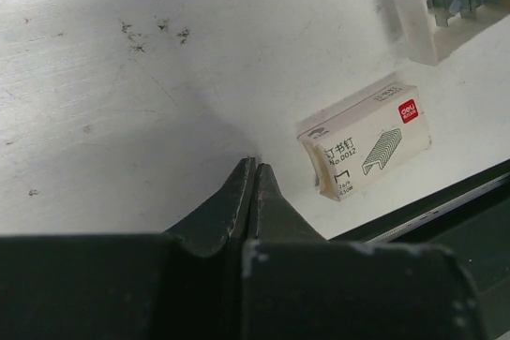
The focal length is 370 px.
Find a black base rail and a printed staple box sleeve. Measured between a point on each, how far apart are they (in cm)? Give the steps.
Black base rail: pixel (495, 208), depth ≈ 23.6 cm
Printed staple box sleeve: pixel (363, 140), depth ≈ 15.2 cm
Difference across the image ≈ 11.8 cm
Depth difference = 23.6 − 15.2 = 8.4 cm
Straight-line distance = √(difference across the image² + depth difference²) = √(11.8² + 8.4²) = 14.5 cm
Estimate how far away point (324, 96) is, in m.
0.16
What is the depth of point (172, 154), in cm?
14.1
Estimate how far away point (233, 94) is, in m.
0.14
